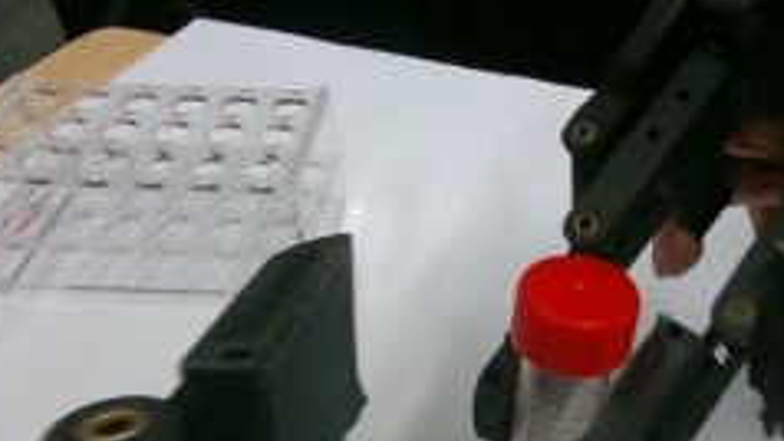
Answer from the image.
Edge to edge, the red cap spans 20mm.
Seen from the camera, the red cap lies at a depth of 119mm.
